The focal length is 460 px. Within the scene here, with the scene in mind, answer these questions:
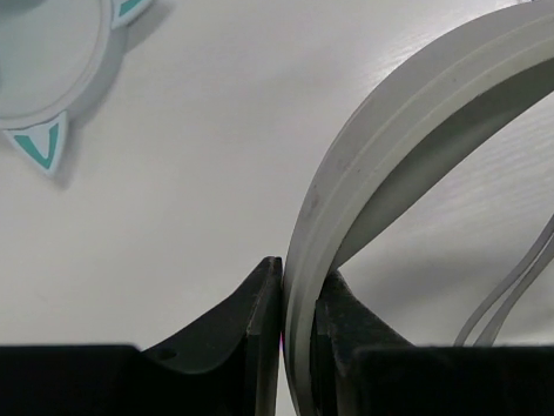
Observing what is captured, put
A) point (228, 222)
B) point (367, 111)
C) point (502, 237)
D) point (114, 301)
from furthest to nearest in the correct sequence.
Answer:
point (114, 301)
point (228, 222)
point (502, 237)
point (367, 111)

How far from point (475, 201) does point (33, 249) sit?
35.0 centimetres

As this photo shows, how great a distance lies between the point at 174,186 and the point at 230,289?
0.091m

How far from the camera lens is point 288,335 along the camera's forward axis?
0.114m

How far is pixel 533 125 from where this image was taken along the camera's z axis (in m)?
0.292

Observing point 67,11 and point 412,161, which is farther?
point 67,11

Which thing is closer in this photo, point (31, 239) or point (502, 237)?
point (502, 237)

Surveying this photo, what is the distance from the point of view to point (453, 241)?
30.4 centimetres

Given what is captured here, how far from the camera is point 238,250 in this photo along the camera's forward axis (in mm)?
346

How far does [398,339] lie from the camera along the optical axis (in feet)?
0.267

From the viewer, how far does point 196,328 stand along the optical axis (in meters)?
0.090

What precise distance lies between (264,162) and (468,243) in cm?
15.6

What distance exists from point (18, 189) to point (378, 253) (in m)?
0.302

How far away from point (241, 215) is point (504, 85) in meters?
0.260

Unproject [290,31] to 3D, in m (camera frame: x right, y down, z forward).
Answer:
(0.010, -0.130, 0.341)

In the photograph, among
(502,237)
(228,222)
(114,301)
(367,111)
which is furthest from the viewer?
(114,301)

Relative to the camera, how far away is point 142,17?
1.228 feet

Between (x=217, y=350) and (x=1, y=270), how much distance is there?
39.3 centimetres

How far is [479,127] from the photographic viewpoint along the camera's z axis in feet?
0.358

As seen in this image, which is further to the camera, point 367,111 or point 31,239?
point 31,239

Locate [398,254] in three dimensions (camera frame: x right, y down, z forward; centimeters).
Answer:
(8.5, 3.2, 31.4)

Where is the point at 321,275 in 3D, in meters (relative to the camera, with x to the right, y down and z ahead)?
(0.010, 0.016, 0.107)

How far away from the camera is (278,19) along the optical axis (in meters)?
0.343
